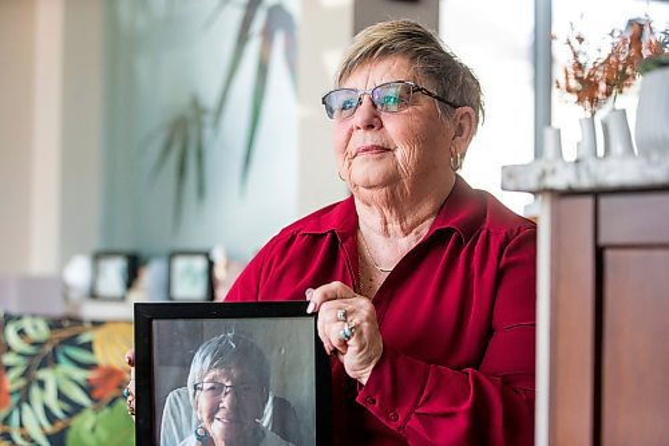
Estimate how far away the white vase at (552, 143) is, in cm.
116.2
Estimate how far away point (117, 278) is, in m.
6.598
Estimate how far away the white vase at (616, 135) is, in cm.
113.9
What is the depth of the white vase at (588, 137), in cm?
115.1
